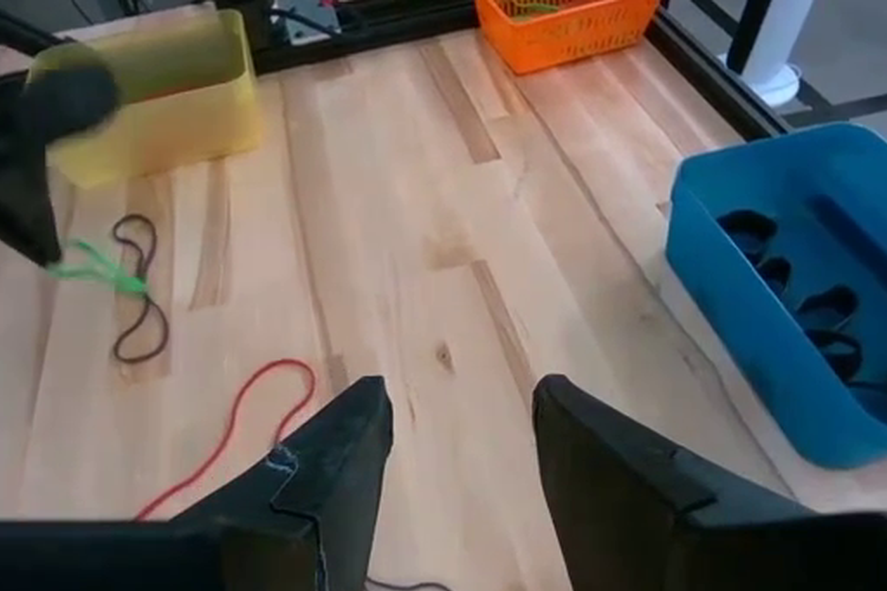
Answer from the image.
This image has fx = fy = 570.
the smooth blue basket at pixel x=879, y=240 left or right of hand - Right
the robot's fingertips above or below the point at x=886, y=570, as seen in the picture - Above
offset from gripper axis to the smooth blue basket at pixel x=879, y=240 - Right by 273 millimeters, down by 27 millimeters
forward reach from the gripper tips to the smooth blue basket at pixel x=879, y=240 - 240 millimeters
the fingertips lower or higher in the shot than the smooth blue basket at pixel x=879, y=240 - Lower
